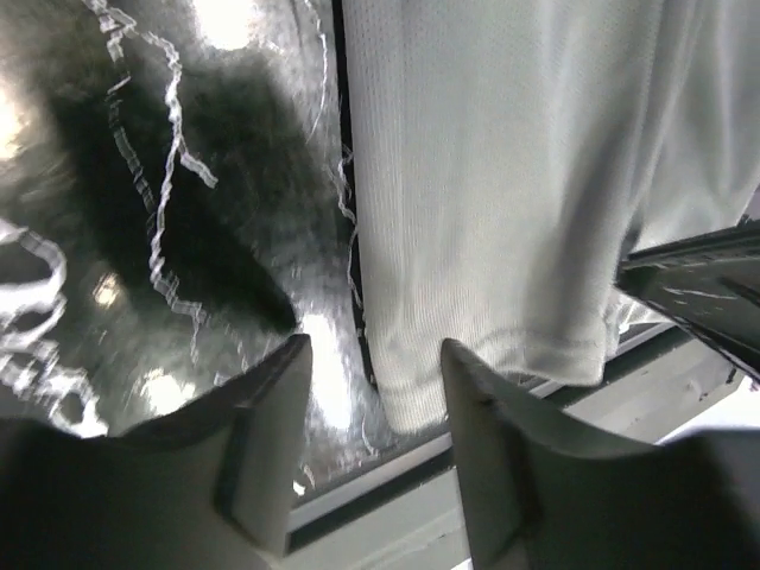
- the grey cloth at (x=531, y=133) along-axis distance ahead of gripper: 54 mm
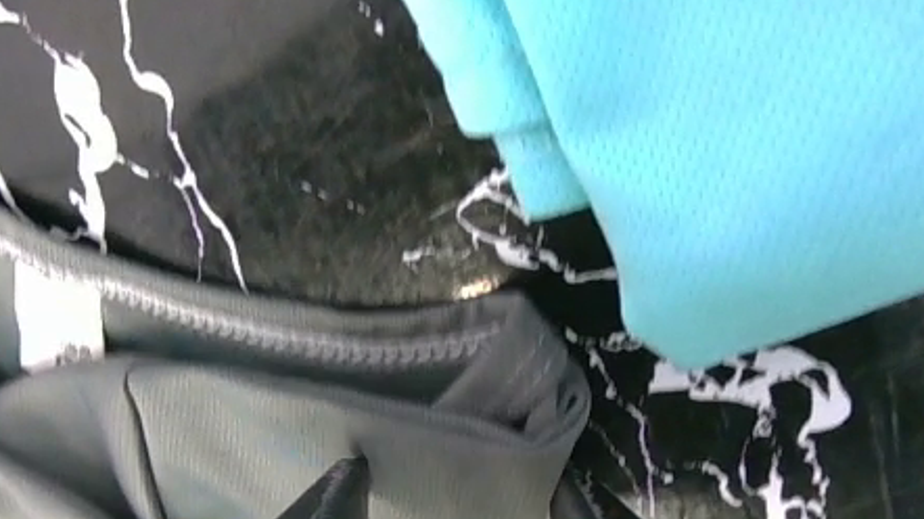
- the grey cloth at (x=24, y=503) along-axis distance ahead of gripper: 22 mm
